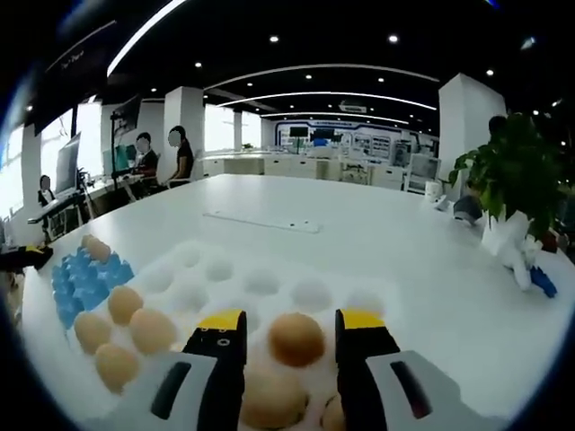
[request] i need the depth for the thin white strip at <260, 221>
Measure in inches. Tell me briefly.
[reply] Somewhere near 16.9 inches.
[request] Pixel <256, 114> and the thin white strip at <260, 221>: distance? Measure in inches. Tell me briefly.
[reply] Approximately 285.0 inches.
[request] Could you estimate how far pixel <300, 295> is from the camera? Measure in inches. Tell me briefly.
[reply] 6.9 inches, roughly.
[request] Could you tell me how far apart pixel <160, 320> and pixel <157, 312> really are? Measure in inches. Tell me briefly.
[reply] Roughly 0.3 inches.
